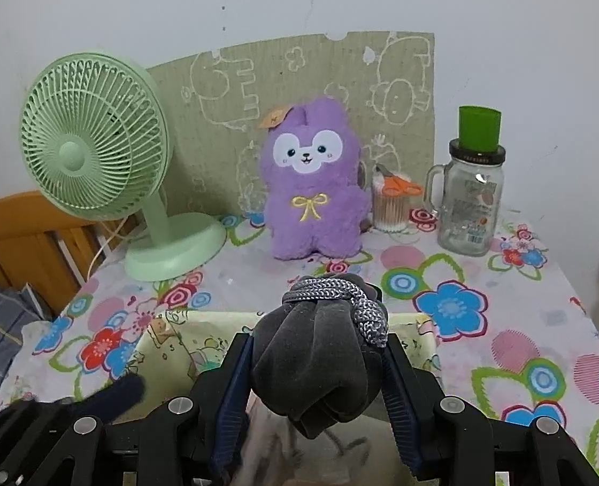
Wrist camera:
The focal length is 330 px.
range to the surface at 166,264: 44 cm
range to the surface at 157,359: 21 cm
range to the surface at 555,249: 51 cm
